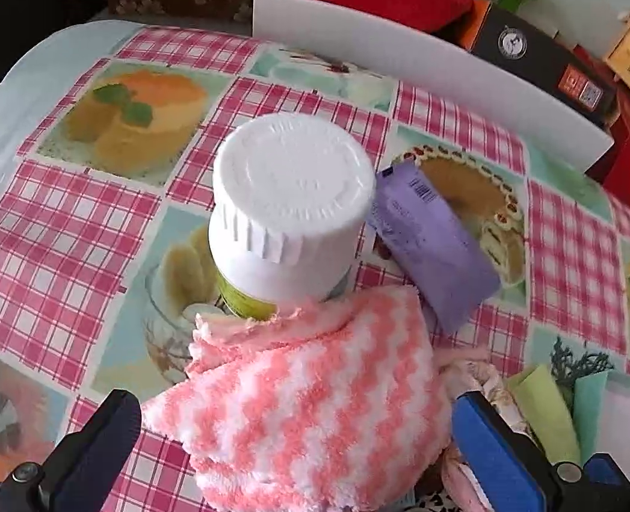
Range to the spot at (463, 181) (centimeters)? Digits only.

25.4

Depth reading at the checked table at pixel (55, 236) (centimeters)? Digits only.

18.6

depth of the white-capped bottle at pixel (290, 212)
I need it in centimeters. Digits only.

10.4

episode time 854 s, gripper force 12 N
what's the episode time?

854 s

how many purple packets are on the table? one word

One

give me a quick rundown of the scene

A table with a pink checked, food-print cover holds a white tub with a ribbed cap, a purple packet and a crumpled pink-and-white cloth. More fabric and a light green piece sit at lower right, and a white-sided box or tray with red and black items is at the back. The gripper's dark fingers show at the bottom corners.

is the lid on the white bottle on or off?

on, closed

